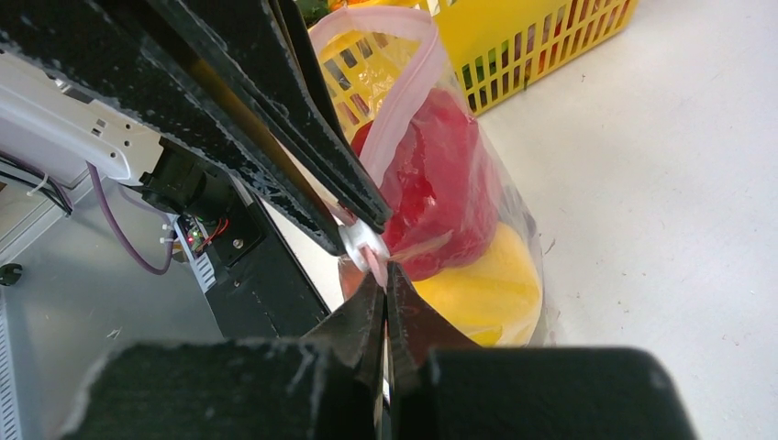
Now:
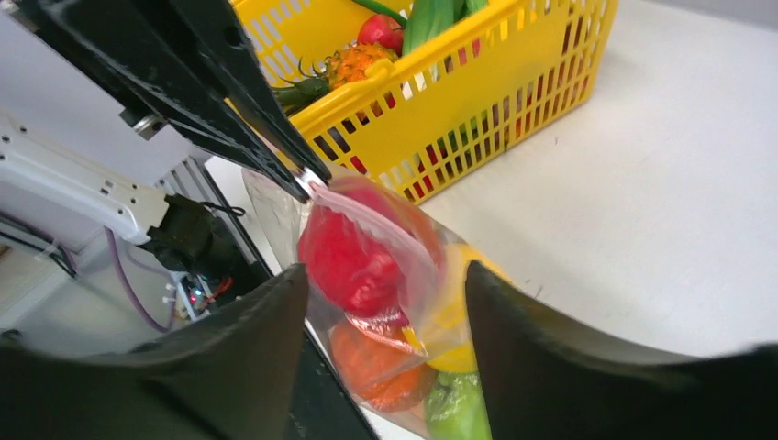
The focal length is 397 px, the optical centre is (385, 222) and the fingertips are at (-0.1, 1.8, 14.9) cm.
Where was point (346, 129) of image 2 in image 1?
[345, 62]
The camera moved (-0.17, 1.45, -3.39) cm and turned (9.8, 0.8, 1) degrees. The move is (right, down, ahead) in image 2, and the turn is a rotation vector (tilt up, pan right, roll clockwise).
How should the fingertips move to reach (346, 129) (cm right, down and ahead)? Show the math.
In image 1: (345, 62)
Lens distortion: small
Corrected for the turn = (345, 62) rotated by (-9.8, -0.8, -1) degrees = (339, 137)
Shift in y = 137 - 129 = 8 px, too small to triangulate
Depth ≈ 38.1 cm
Right of the camera = (x - centre x) · depth / focal length = (346 - 385) · 38.1 / 397 = -3.7 cm
Down from the camera = (y - centre y) · depth / focal length = (129 - 222) · 38.1 / 397 = -8.9 cm
Offset = (right, down, depth) - fingertips = (-3.7, -8.9, 38.1) - (-0.1, 1.8, 14.9) = (-3.6, -10.7, 23.2) cm
If I closed now, would that point be between the fingertips? no
